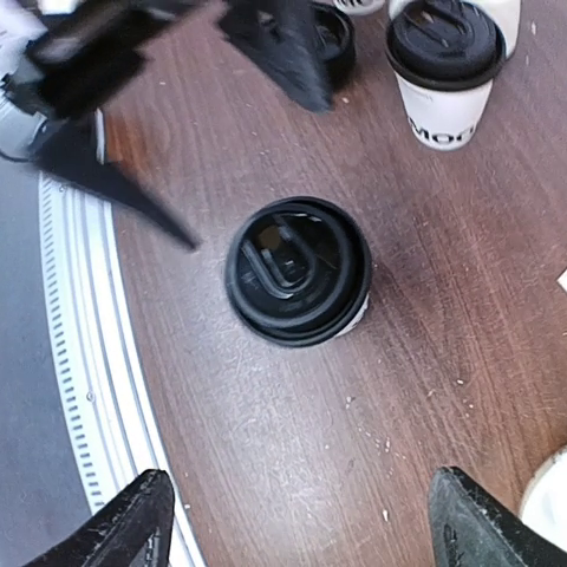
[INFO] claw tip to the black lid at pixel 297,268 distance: 5.5in
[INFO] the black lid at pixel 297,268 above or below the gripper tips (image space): above
